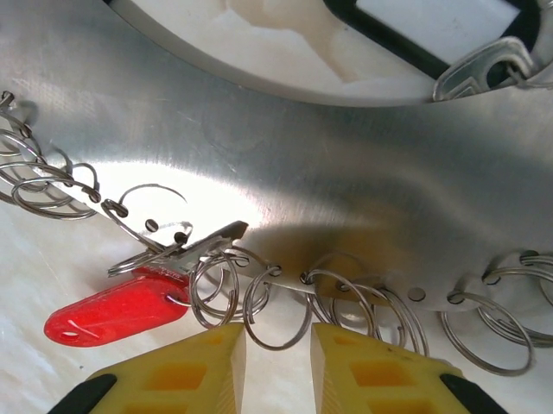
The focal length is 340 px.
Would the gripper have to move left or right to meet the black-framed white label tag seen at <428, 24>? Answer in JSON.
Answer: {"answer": "right"}
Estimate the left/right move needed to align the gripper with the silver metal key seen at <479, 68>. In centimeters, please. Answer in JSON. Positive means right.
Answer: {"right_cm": 4.4}
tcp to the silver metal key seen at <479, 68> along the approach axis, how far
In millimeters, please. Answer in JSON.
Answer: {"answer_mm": 11}
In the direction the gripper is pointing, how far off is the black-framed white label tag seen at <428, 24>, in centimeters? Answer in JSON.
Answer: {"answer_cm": 1.5}
